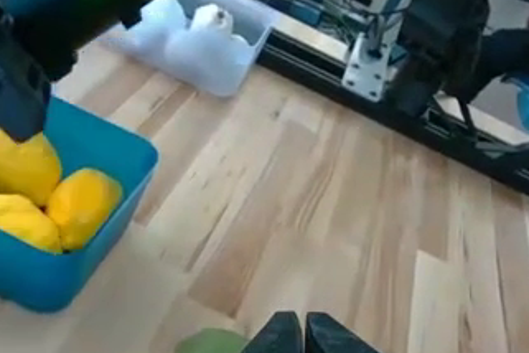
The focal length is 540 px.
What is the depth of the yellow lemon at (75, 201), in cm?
34.1
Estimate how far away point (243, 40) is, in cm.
60.3
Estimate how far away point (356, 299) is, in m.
0.432
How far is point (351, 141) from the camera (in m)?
0.603
